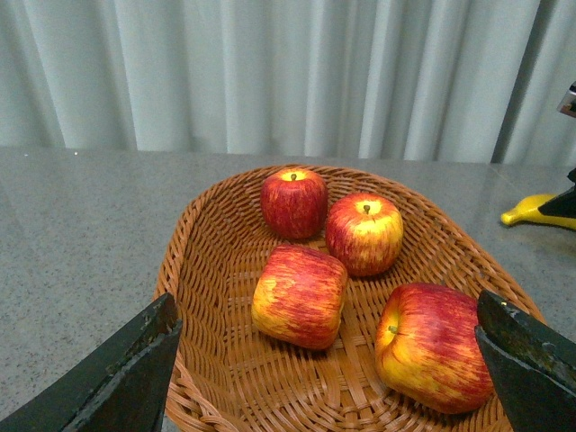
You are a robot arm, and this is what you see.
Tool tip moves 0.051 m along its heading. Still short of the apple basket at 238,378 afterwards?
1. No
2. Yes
2
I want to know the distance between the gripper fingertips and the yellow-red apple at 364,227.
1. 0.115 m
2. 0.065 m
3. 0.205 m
3
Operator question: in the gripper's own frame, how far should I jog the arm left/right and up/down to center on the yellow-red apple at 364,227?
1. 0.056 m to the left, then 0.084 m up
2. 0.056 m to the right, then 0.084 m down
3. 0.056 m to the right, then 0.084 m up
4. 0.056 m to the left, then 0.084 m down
2
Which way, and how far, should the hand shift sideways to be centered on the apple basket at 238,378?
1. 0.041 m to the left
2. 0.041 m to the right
1
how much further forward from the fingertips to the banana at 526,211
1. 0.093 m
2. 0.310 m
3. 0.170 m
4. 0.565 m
2
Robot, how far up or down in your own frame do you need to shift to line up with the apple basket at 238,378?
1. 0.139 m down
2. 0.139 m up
1
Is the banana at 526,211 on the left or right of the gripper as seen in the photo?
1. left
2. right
2
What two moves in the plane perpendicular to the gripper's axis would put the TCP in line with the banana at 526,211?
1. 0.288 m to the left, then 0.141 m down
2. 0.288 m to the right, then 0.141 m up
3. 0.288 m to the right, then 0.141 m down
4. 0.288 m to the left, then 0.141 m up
3
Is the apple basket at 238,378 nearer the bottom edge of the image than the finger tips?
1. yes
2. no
1
